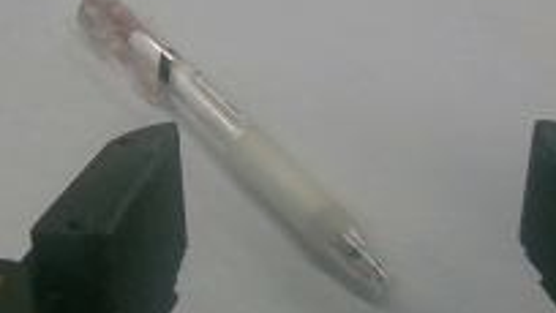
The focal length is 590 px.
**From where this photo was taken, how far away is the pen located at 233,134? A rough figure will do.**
approx. 6 in

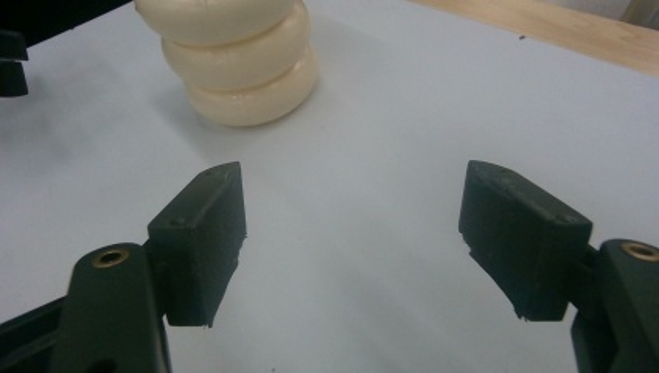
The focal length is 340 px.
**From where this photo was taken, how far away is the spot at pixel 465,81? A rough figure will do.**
approx. 10 in

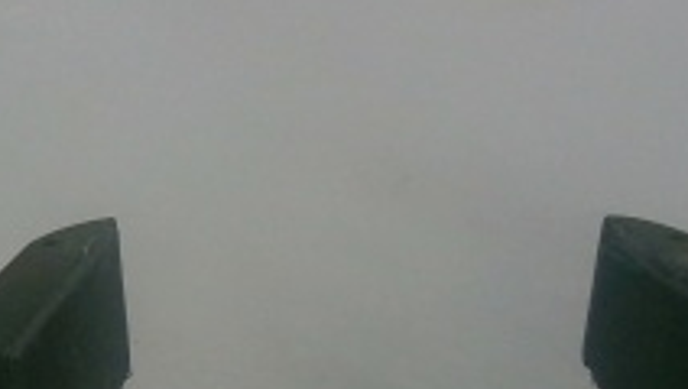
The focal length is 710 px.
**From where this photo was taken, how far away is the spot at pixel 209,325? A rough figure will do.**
approx. 7 in

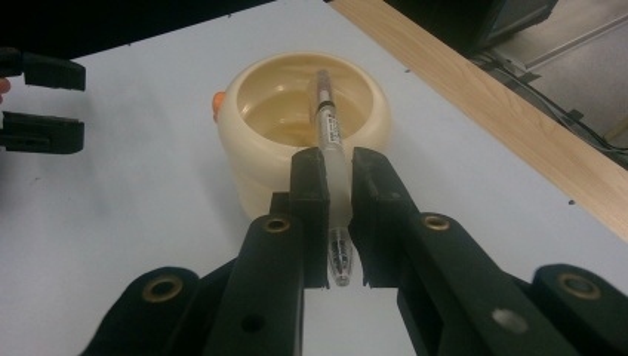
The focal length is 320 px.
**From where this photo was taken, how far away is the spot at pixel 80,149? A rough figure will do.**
approx. 9 in

